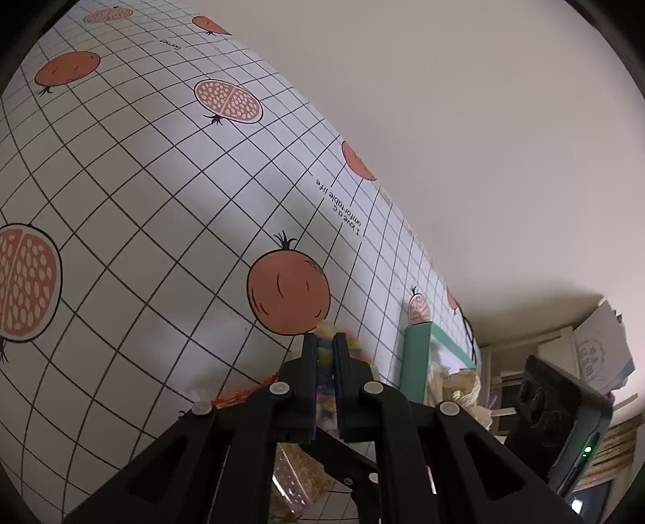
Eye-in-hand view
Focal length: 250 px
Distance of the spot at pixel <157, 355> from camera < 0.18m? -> yes
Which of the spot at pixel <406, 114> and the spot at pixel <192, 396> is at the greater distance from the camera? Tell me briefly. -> It's the spot at pixel <406, 114>.
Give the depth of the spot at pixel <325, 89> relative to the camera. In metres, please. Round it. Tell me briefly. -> Around 0.24m.
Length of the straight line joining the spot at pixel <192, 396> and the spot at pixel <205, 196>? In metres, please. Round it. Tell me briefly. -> 0.12m
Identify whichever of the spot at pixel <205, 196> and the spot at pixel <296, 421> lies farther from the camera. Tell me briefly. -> My answer is the spot at pixel <205, 196>.
